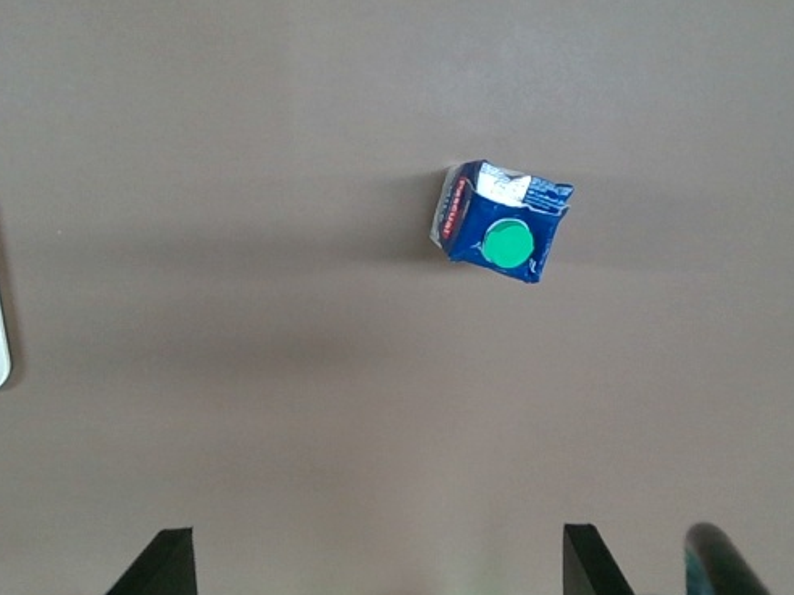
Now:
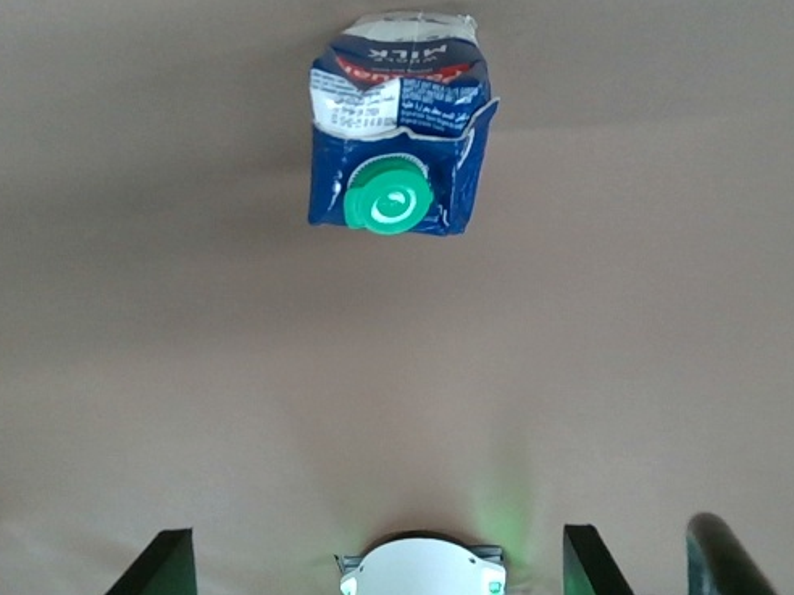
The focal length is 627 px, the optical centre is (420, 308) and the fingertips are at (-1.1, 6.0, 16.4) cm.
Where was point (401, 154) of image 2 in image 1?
[519, 221]
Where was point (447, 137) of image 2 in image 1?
[551, 212]
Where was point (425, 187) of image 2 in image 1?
[530, 243]
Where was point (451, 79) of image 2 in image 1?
[558, 182]
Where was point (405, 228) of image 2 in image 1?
[508, 267]
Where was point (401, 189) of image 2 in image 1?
[516, 240]
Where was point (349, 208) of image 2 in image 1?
[486, 244]
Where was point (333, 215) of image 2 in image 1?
[470, 249]
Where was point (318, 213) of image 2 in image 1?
[461, 247]
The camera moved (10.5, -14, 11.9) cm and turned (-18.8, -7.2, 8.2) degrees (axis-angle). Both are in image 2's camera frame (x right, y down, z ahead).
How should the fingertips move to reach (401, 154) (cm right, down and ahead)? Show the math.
Match in image 1: (519, 221)
Lens distortion: small
Corrected for the turn = (519, 221) rotated by (18.8, 7.2, -8.2) degrees = (587, -35)
Shift in y = -35 - 154 = -189 px
Pixels from centre = -35 - 308 = -343 px
Depth = (focal length · move down - pixels from centre · move ahead) / shift = (627 · (-14) - (-343) · 11.9) / (-189) = (-8778 - (-4081.7)) / (-189) = -4696.3 / (-189) = 24.8 cm
Right of the camera = (x - centre x) · depth / focal length = (401 - 420) · 24.8 / 627 = -0.8 cm
Down from the camera = (y - centre y) · depth / focal length = (154 - 308) · 24.8 / 627 = -6.1 cm
From the fingertips = (right, down, depth) - fingertips = (-0.8, -6.1, 24.8) - (-1.1, 6.0, 16.4) = (0.3, -12.1, 8.4) cm
If I closed now, would that point be between the fingertips? no
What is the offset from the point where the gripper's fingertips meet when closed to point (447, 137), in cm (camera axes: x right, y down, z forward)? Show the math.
Match in image 1: (551, 212)
Lens distortion: small
Corrected for the turn = (551, 212) rotated by (18.8, 7.2, -8.2) degrees = (624, -54)
Shift in y = -54 - 137 = -191 px
Pixels from centre = -54 - 308 = -362 px
Depth = (focal length · move down - pixels from centre · move ahead) / shift = (627 · (-14) - (-362) · 11.9) / (-191) = (-8778 - (-4307.8)) / (-191) = -4470.2 / (-191) = 23.4 cm
Right of the camera = (x - centre x) · depth / focal length = (447 - 420) · 23.4 / 627 = 1.0 cm
Down from the camera = (y - centre y) · depth / focal length = (137 - 308) · 23.4 / 627 = -6.4 cm
From the fingertips = (right, down, depth) - fingertips = (1.0, -6.4, 23.4) - (-1.1, 6.0, 16.4) = (2.1, -12.4, 7.0) cm
If I closed now, would that point be between the fingertips? no
